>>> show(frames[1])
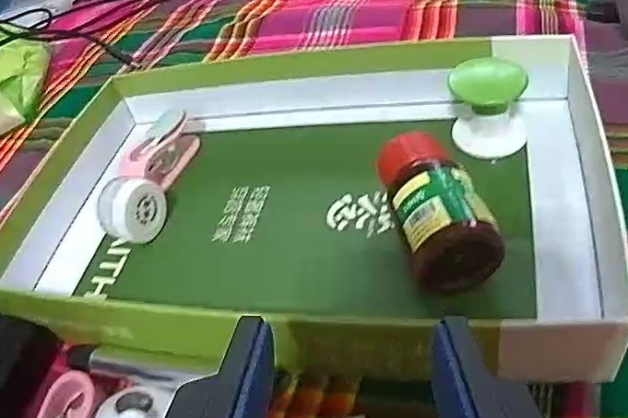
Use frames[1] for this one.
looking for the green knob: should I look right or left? right
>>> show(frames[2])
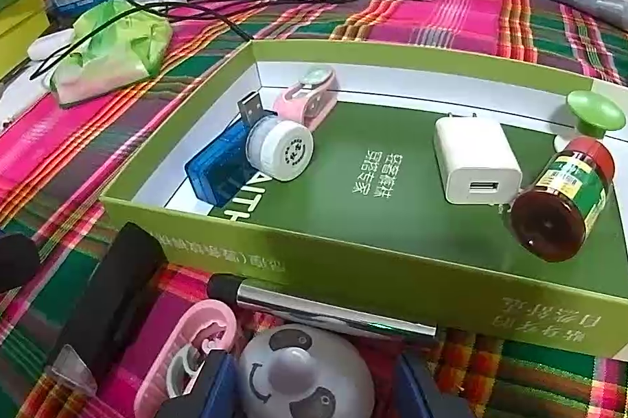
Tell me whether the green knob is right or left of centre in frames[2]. right
